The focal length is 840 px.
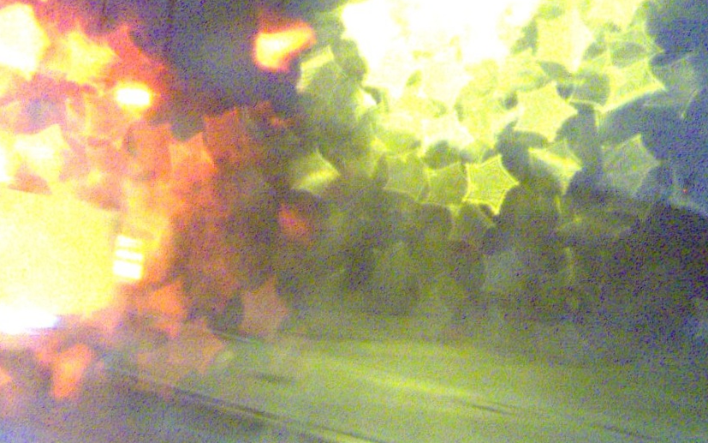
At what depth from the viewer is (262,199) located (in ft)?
93.6

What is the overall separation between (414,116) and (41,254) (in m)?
18.9

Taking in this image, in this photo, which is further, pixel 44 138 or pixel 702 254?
pixel 702 254

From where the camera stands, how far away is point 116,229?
7.86 m

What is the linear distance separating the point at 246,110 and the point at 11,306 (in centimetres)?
2801

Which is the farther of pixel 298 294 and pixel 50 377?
pixel 298 294

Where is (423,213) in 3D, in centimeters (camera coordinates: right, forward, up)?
(285, 3602, 31)

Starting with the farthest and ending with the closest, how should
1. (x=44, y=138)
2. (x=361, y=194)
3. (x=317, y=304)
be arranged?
1. (x=361, y=194)
2. (x=317, y=304)
3. (x=44, y=138)

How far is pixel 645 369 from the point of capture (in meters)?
17.7

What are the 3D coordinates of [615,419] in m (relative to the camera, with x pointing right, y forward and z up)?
(3.27, 10.86, -2.40)

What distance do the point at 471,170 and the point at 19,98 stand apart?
37.4 m

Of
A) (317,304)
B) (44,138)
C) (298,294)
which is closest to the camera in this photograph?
(44,138)

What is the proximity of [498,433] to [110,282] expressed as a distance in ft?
13.7

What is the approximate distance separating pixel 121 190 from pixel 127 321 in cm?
122

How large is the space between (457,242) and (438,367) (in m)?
21.5

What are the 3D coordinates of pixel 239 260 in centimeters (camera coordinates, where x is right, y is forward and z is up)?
(-319, 2310, -102)

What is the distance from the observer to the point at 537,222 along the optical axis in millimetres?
41793

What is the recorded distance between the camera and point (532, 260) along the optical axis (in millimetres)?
37785

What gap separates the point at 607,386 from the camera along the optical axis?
14.0 m

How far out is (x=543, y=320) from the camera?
2626cm

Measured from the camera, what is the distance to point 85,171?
7.46 meters

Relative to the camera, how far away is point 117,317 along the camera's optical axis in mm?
7931
